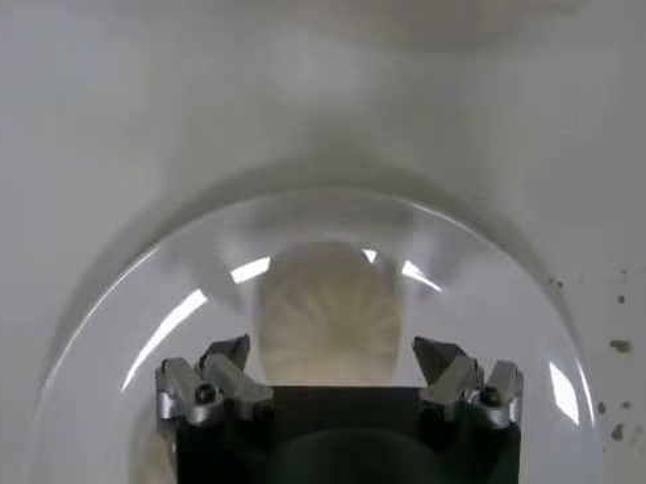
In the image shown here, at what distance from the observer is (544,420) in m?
0.266

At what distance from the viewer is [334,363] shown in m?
0.253

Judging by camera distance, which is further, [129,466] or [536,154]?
[536,154]

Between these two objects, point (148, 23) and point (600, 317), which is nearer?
point (148, 23)

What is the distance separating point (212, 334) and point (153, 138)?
0.381ft

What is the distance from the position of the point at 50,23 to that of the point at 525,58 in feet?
0.911

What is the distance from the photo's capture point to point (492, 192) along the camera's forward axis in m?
0.266

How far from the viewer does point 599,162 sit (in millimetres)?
274

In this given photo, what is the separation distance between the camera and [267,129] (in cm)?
24.9

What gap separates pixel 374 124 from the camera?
0.256m

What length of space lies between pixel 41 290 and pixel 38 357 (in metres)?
0.038

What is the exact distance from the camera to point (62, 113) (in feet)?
0.773

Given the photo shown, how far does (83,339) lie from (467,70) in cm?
26.7

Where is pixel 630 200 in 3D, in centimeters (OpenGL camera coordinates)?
(19.6, 2.6, -27.7)

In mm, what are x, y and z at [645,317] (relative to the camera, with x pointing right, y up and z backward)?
(208, -49, -280)

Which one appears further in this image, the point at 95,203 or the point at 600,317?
the point at 600,317

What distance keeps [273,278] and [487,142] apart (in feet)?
0.503

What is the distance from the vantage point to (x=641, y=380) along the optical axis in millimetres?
281

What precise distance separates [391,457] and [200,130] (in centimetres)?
19.6

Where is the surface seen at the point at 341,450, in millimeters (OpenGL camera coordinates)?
(5, -63, -129)

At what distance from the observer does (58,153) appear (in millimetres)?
236
